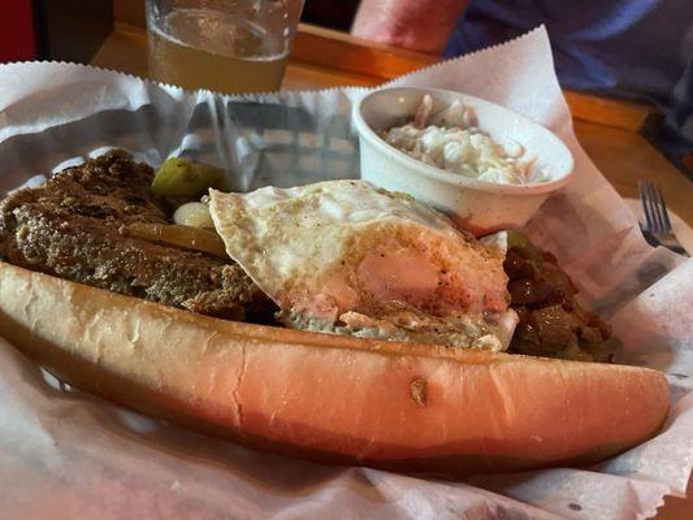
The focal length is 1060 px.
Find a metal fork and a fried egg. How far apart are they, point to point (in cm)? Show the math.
Metal fork: pixel (657, 217), depth: about 47.3 cm
Fried egg: pixel (366, 264), depth: about 34.8 cm
Offset across the image: about 13.4 cm
Depth offset = 47.3 - 34.8 = 12.5 cm
Distance = sqrt(offset across the image^2 + depth offset^2) = sqrt(13.4^2 + 12.5^2) = 18.3 cm
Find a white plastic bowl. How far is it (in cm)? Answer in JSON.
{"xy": [454, 186], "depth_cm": 39.3}
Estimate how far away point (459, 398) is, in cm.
32.8
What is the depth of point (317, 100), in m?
0.460
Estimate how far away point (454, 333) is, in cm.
34.9
